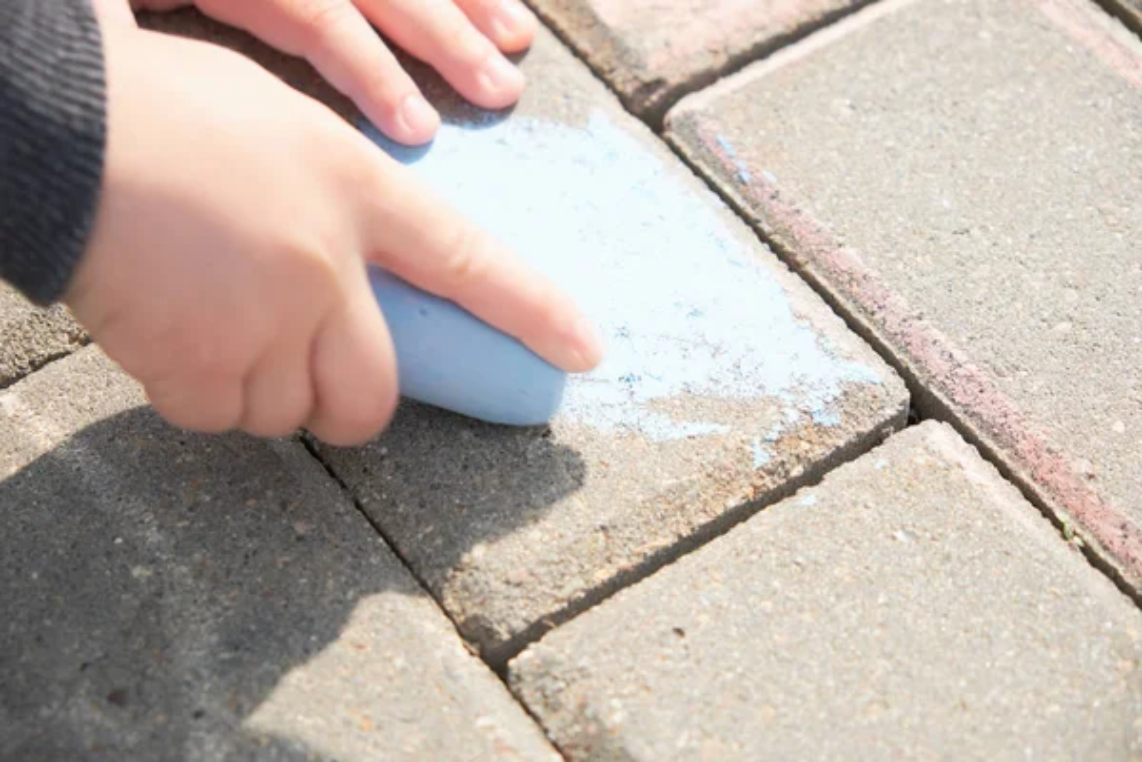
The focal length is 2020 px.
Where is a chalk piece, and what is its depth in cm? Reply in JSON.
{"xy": [465, 359], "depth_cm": 37.0}
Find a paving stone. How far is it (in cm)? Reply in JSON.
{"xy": [657, 393], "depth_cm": 39.5}
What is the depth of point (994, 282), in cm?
41.2
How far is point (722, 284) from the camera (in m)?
0.41
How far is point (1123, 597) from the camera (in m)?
0.38
